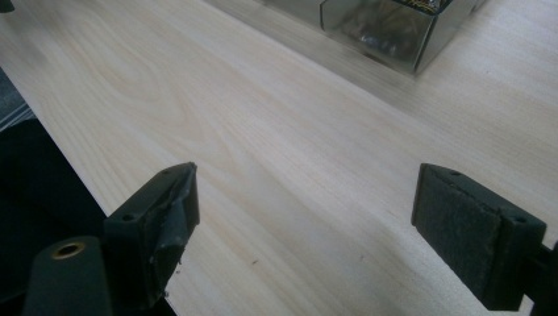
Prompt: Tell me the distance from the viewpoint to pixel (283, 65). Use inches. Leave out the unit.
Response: 6.9

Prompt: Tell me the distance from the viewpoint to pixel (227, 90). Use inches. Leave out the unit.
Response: 6.8

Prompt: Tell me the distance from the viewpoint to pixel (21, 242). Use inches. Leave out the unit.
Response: 7.4

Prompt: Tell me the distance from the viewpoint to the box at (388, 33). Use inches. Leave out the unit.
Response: 5.5

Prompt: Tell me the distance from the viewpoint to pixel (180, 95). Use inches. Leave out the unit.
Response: 7.0

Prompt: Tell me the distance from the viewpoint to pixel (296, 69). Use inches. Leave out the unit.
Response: 6.8

